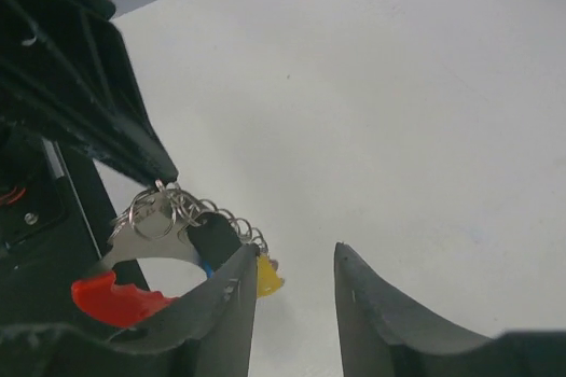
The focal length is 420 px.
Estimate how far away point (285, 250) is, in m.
0.43
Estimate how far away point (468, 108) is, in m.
0.50
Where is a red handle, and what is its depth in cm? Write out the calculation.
Position in the image: (116, 305)
Opposite edges: (110, 324), (127, 284)
Size in the image = √((127 − 110)² + (324 − 284)²) = 43 px
Real size ≈ 2.3 cm
Distance = focal length × real size / size in the image = 420 × 2.3 / 43 = 22.5 cm
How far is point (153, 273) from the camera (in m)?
0.43
